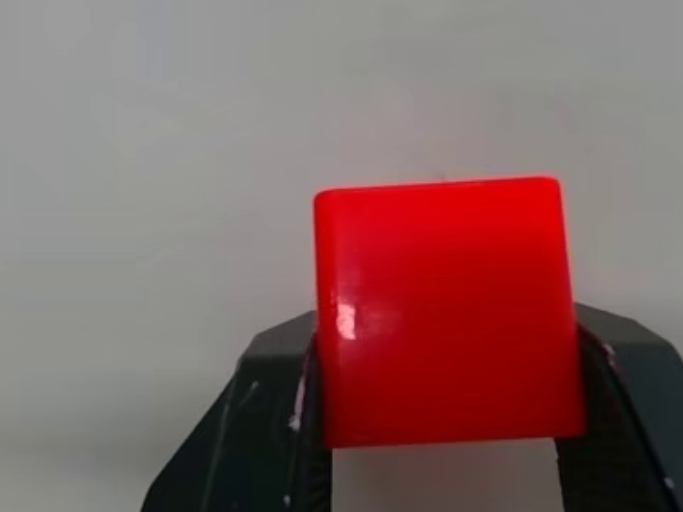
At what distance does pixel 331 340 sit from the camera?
8.2cm

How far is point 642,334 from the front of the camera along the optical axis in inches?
3.07

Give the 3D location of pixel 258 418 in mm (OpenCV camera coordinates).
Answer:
(-8, 16, 69)

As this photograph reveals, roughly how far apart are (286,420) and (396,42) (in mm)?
72

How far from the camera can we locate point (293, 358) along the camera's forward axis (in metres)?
0.077

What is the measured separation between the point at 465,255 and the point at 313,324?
0.83 inches

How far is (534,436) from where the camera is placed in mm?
77

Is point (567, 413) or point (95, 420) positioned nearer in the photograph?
point (567, 413)

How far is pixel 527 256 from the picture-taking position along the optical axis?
0.081 meters

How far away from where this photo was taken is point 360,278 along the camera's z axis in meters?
0.082

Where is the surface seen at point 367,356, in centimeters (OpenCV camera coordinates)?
(0.3, 1.1, 8.0)

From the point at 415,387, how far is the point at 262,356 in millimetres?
17

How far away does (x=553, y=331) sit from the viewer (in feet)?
0.259

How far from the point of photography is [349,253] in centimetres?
8.3

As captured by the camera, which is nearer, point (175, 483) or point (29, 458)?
point (175, 483)

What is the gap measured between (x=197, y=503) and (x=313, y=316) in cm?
3.4

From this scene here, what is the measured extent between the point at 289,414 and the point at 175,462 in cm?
1.2

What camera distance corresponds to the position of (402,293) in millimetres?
81

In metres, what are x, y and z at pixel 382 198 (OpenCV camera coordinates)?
(0.005, -0.007, 0.083)

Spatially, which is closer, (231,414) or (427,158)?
(231,414)

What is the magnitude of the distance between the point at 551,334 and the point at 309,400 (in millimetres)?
28
